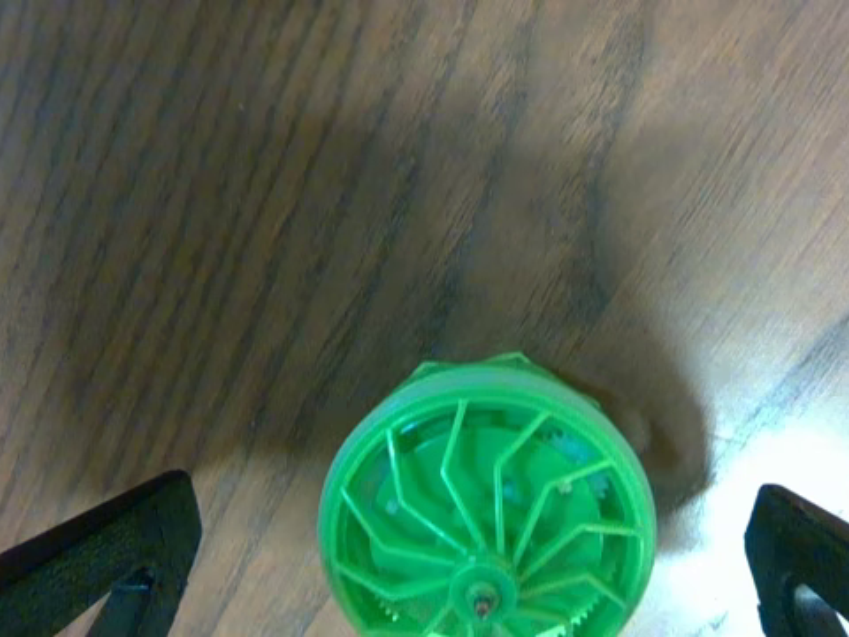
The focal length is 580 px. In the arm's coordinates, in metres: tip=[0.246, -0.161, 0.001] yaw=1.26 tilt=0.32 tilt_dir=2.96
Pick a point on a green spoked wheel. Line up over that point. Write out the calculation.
Green spoked wheel: at (489, 514)
Spot straight below the gripper: (467, 527)
Error right in the image ≈ 0.004 m
Error up in the image ≈ 0.008 m
Image right, in the arm's axes = (cos(yaw), sin(yaw)) = (cos(1.26), sin(1.26)) = (0.306, 0.952)
Image up, in the arm's axes = (-sin(yaw), cos(yaw)) = (-0.952, 0.306)
Move = error right × image right + error up × image up = 0.004 × (0.306, 0.952) + 0.008 × (-0.952, 0.306) = (-0.006, 0.006) m
Goal = tip + move = (0.246, -0.161) + (-0.006, 0.006) = (0.240, -0.155) m
Length of the move = √((-0.006)² + 0.006²) = 0.008 m
Lined up already (within 0.02 m)? 0.008 < 0.02, so yes
